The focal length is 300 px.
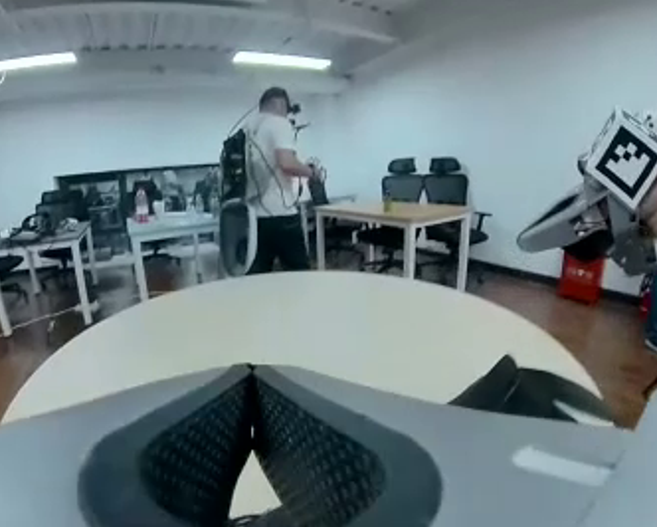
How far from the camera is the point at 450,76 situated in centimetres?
291.9

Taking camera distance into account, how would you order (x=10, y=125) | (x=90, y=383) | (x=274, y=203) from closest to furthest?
(x=90, y=383) < (x=274, y=203) < (x=10, y=125)

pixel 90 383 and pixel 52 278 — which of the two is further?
pixel 52 278

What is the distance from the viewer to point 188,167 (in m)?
3.83

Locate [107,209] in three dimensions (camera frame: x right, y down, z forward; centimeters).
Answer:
(-304.1, -70.1, 334.8)

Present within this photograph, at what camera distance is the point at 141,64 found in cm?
275.0

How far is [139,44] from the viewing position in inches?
104.45

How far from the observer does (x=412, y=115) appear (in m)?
3.48

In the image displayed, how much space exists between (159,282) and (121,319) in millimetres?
2739

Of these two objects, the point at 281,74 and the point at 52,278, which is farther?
the point at 281,74

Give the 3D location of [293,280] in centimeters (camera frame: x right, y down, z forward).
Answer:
(-10.9, 5.5, 96.0)

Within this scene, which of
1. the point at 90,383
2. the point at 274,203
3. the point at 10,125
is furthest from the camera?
the point at 10,125

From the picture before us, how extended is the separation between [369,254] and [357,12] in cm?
280.5

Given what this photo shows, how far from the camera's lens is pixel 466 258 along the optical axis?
2.53 metres

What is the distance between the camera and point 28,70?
5.898ft

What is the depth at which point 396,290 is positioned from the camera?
86.7cm

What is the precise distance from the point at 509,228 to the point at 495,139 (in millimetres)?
889

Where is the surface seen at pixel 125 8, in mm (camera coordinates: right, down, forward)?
(-1569, -2109, 1527)

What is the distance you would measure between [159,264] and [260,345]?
3623 mm

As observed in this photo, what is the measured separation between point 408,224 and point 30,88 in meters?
4.13

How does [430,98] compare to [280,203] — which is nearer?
[280,203]

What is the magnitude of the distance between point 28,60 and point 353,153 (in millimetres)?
4295

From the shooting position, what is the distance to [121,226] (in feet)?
11.68
